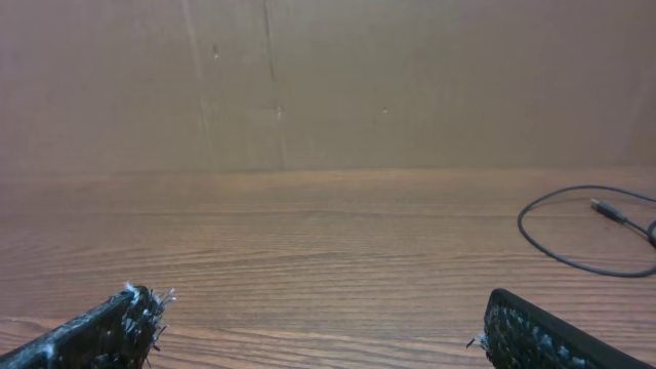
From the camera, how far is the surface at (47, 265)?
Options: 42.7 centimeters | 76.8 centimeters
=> 42.7 centimeters
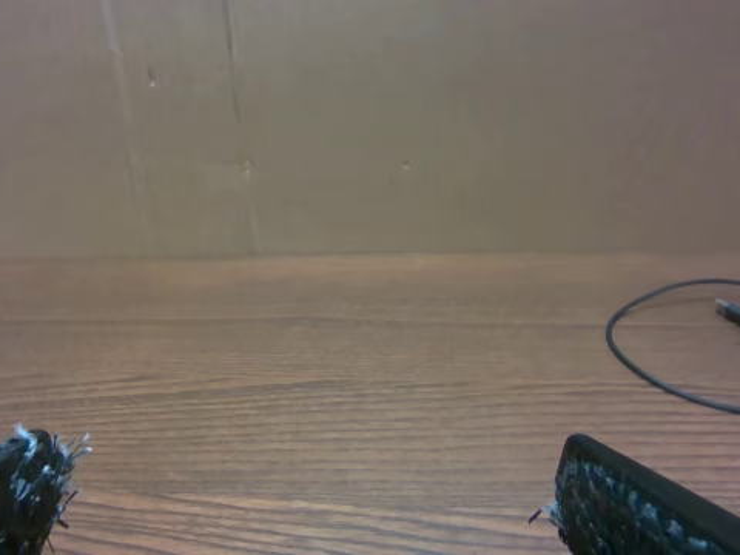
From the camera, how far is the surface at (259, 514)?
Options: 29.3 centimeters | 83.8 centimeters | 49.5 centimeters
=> 29.3 centimeters
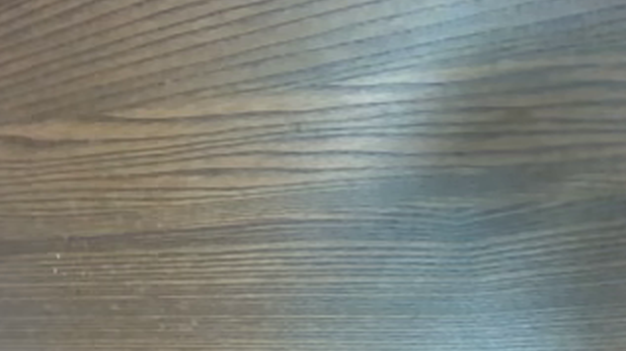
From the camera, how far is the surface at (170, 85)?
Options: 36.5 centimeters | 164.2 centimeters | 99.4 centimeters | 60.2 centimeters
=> 36.5 centimeters
